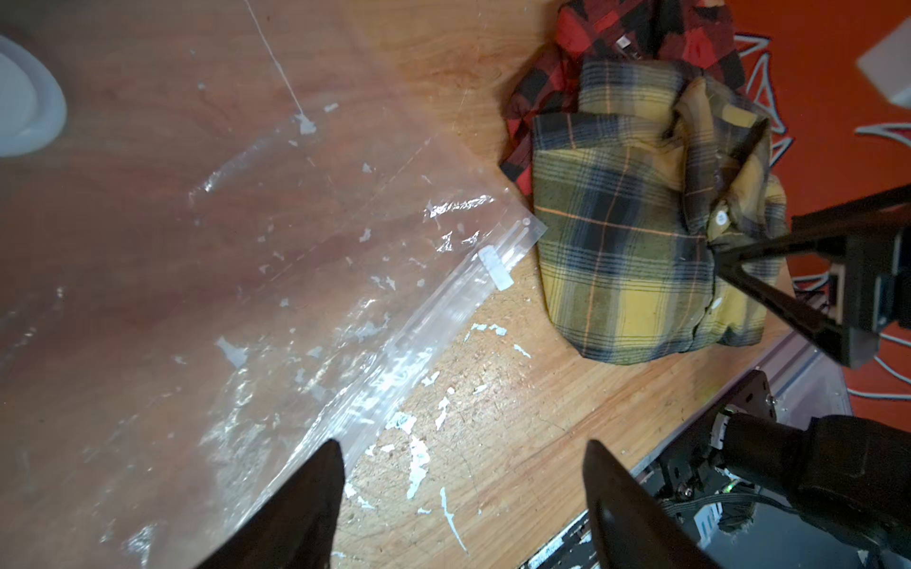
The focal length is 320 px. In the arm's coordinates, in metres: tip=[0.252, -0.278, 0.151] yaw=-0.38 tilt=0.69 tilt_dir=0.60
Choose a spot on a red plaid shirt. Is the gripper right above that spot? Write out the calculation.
Red plaid shirt: at (591, 29)
Where the gripper would land: (376, 372)
Offset right in the image ≈ 0.162 m
Offset up in the image ≈ 0.257 m
Image right, in the arm's axes = (cos(yaw), sin(yaw)) = (cos(-0.38), sin(-0.38)) = (0.929, -0.371)
Image up, in the arm's axes = (-sin(yaw), cos(yaw)) = (0.371, 0.929)
Move = offset right * image right + offset up * image up = 0.162 * (0.929, -0.371) + 0.257 * (0.371, 0.929) = (0.246, 0.179) m
Target = tip + move = (0.252, -0.278) + (0.246, 0.179) = (0.498, -0.099) m
Distance to move = sqrt(0.246^2 + 0.179^2) = 0.304 m
Lined up (within 0.02 m)? 0.304 >= 0.02, so no
